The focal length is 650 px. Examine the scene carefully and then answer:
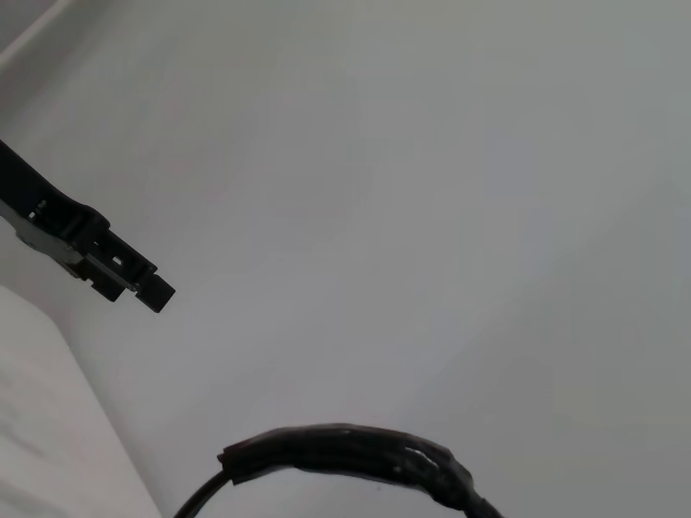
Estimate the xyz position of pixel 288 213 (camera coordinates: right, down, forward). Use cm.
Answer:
(-6.4, -4.7, 65.0)

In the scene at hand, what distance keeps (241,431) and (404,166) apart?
0.277 meters

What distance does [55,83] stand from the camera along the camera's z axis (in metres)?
0.979

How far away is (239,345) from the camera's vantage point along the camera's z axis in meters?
0.601

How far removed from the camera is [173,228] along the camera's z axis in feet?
2.365

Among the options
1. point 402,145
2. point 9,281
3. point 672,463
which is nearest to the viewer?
point 672,463

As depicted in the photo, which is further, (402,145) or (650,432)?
(402,145)

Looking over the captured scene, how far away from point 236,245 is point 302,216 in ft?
0.257

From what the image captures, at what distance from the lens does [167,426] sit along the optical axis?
594 millimetres

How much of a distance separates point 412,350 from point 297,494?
140mm

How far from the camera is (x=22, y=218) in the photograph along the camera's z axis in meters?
0.336

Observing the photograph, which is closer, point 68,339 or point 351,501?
point 351,501

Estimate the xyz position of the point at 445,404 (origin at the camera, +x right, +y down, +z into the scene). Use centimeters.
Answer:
(6.8, 10.6, 48.2)

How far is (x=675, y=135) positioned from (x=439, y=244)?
19.5cm

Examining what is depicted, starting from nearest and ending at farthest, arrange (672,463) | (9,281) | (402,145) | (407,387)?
(672,463) < (407,387) < (402,145) < (9,281)

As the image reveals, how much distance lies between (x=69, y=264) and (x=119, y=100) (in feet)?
1.850

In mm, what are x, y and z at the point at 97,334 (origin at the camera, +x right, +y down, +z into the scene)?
(-272, 78, 702)

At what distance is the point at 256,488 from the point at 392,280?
200mm

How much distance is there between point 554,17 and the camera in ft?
1.964

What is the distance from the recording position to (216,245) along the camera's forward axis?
678mm

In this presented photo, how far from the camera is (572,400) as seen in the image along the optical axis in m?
0.441

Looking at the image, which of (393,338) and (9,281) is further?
(9,281)

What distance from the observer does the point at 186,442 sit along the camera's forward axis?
0.575 meters
